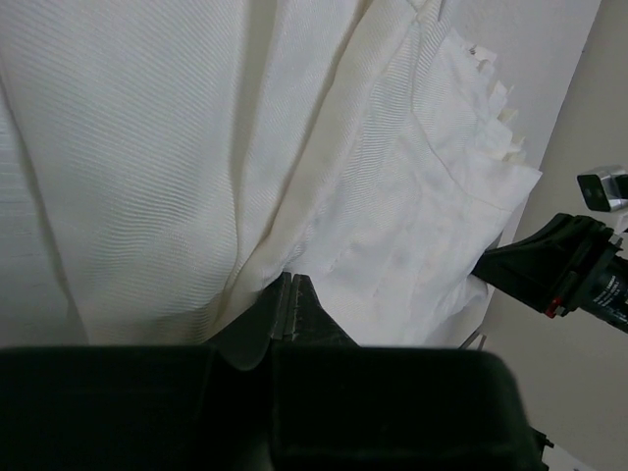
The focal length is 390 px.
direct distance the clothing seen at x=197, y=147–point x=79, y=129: 1 inch
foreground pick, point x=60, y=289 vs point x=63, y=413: Point x=63, y=413
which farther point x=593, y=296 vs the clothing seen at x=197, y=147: Point x=593, y=296
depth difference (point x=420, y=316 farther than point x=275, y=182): 6 inches
